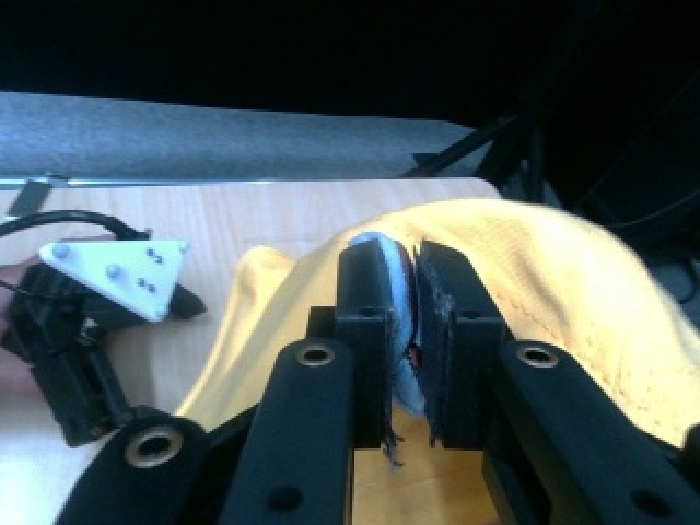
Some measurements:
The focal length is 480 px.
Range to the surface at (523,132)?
Around 1.45 metres

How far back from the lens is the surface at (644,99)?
Around 1.26 metres

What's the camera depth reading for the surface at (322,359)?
Around 0.07 metres

